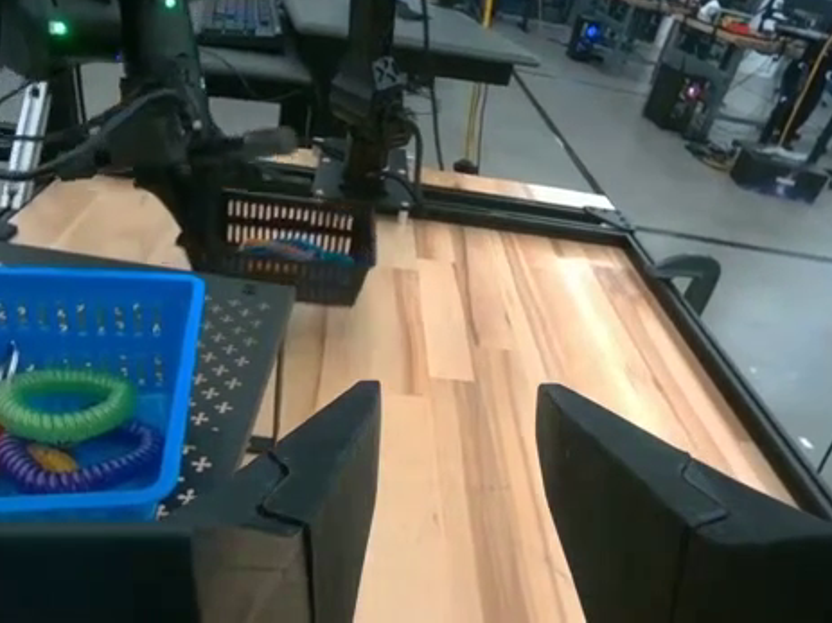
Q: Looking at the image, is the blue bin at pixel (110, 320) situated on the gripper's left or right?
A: left
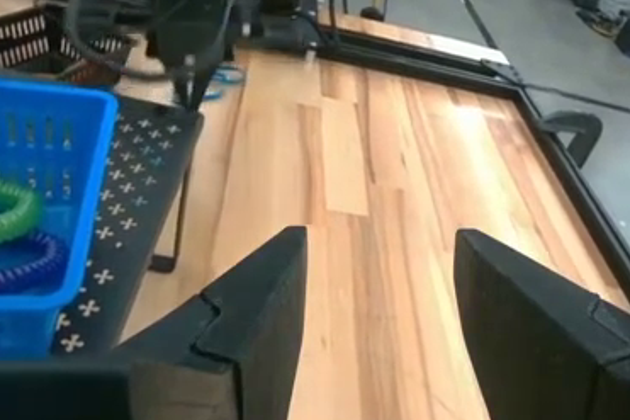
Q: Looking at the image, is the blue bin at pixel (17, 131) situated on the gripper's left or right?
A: left
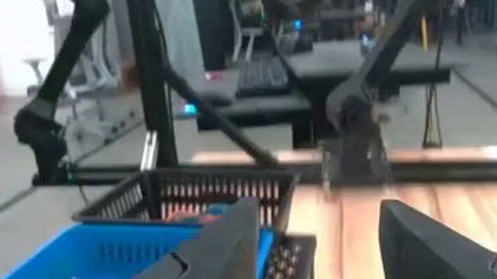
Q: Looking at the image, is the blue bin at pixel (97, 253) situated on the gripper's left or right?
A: left
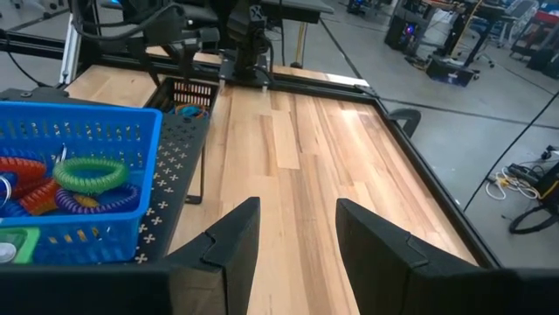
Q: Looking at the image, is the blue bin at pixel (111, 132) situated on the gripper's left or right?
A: left
